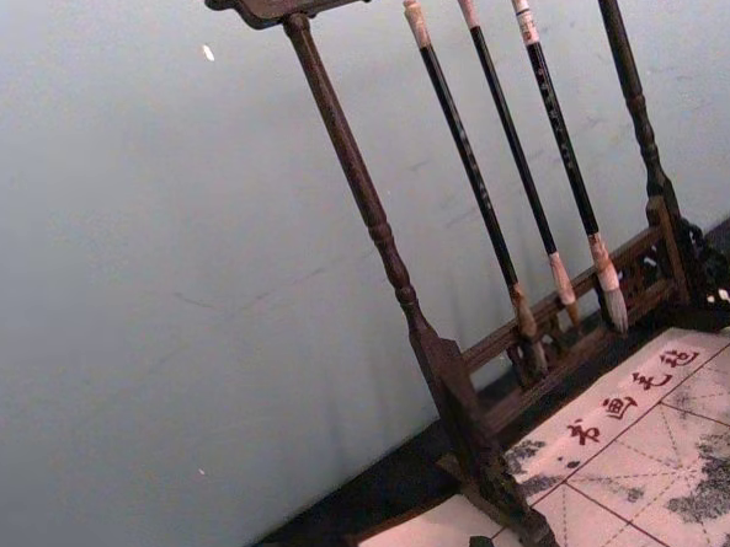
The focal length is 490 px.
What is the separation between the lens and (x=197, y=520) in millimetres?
397

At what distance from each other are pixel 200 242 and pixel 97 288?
0.248ft

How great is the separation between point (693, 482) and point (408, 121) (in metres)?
0.296

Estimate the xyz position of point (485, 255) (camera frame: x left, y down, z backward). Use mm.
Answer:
(-109, -17, -438)

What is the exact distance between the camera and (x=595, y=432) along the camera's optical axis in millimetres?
266

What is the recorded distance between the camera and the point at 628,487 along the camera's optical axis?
23.3cm

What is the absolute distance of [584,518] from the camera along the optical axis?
0.753 ft

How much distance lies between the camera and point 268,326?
38.3cm

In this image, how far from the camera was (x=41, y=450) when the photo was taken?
1.135 ft

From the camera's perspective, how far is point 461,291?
436 mm

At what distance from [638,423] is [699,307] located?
4.50 inches

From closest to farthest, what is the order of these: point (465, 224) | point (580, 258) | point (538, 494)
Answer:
1. point (538, 494)
2. point (465, 224)
3. point (580, 258)

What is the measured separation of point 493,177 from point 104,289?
32.2 centimetres

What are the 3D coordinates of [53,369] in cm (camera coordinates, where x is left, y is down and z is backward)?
(21.8, 6.7, -33.8)

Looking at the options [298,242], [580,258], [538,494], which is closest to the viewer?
[538,494]

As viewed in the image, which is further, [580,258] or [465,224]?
[580,258]

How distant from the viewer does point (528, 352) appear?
0.924ft

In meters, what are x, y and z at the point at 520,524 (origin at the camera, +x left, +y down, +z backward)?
(-0.073, 0.118, -0.229)

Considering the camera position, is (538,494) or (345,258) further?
(345,258)

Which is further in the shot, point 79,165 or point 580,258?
point 580,258

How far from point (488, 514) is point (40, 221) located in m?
0.327

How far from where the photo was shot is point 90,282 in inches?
13.14

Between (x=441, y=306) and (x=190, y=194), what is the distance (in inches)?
9.01
